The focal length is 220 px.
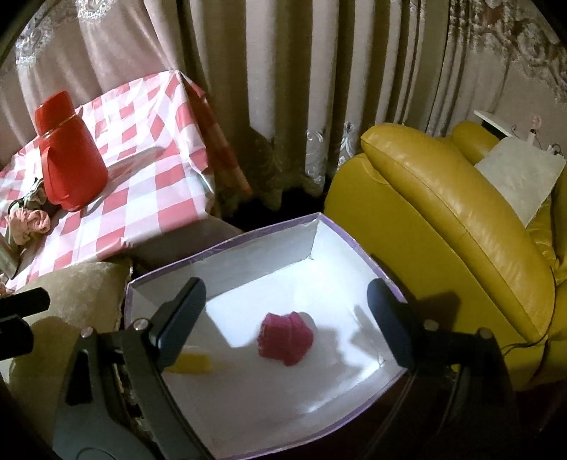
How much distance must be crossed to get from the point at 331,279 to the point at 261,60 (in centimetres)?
64.7

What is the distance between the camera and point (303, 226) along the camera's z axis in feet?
1.070

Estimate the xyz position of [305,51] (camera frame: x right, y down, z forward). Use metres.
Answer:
(0.065, -0.600, 0.598)

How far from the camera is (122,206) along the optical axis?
0.284m

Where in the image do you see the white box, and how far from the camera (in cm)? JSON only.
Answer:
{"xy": [226, 256], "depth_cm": 29.7}

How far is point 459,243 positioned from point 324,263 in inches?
9.90

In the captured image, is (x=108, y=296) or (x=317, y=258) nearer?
(x=108, y=296)

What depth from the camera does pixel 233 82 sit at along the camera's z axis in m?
0.621

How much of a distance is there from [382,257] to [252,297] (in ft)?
1.114

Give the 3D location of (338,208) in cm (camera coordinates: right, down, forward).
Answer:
(15.6, -3.7, 65.0)

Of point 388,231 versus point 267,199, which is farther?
point 267,199

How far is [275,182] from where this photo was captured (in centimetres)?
90.5

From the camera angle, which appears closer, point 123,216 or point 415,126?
point 123,216

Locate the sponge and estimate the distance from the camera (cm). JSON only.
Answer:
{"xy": [193, 362], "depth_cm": 21.4}

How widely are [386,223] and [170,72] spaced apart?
2.337 feet

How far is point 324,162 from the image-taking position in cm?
97.0

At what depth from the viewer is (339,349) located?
28.4cm

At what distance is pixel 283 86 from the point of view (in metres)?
0.649

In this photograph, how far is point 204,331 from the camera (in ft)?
0.977
